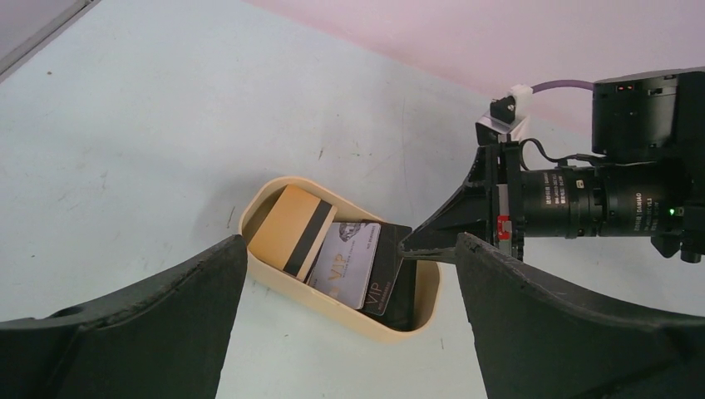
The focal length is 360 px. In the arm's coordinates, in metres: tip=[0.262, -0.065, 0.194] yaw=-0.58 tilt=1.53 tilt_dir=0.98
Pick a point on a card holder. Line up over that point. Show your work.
Card holder: at (268, 276)
Going straight down, the gripper lands at: (274, 354)
Offset right in the image ≈ -0.017 m
Offset up in the image ≈ 0.055 m
Image right, in the arm's axes = (cos(yaw), sin(yaw)) = (cos(-0.58), sin(-0.58)) = (0.836, -0.548)
Image up, in the arm's axes = (-sin(yaw), cos(yaw)) = (0.548, 0.836)
Move = offset right × image right + offset up × image up = -0.017 × (0.836, -0.548) + 0.055 × (0.548, 0.836) = (0.016, 0.055) m
New position = tip + move = (0.262, -0.065) + (0.016, 0.055) = (0.278, -0.010) m
Length of the move = √(0.016² + 0.055²) = 0.057 m
Already lined up (within 0.02 m)? 0.057 ≥ 0.02, so no
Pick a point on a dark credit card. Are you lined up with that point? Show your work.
Dark credit card: at (392, 232)
Going straight down, the gripper lands at: (274, 354)
Offset right in the image ≈ 0.095 m
Offset up in the image ≈ 0.112 m
Image right, in the arm's axes = (cos(yaw), sin(yaw)) = (cos(-0.58), sin(-0.58)) = (0.836, -0.548)
Image up, in the arm's axes = (-sin(yaw), cos(yaw)) = (0.548, 0.836)
Move = offset right × image right + offset up × image up = 0.095 × (0.836, -0.548) + 0.112 × (0.548, 0.836) = (0.141, 0.042) m
New position = tip + move = (0.262, -0.065) + (0.141, 0.042) = (0.403, -0.023) m
Length of the move = √(0.141² + 0.042²) = 0.147 m
Lined up (within 0.02 m)? 0.147 ≥ 0.02, so no
